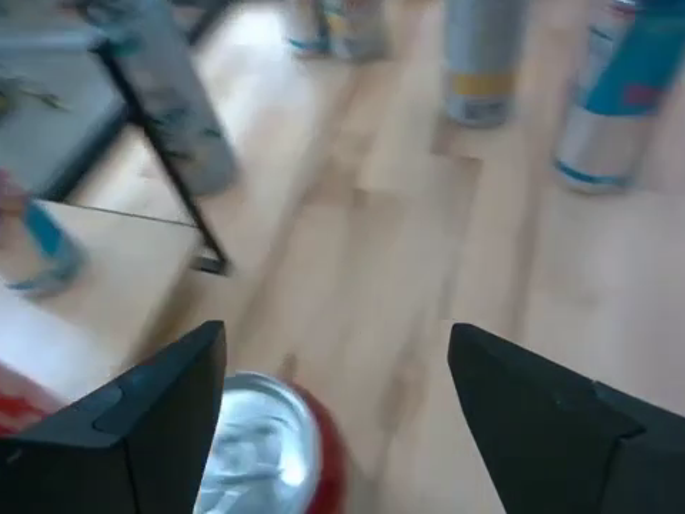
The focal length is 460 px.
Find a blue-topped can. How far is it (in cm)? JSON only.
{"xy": [642, 30], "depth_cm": 22.2}
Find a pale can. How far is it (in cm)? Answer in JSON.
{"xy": [484, 22], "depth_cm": 30.4}
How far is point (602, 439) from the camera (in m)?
0.060
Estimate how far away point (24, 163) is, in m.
2.147
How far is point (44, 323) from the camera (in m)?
0.296
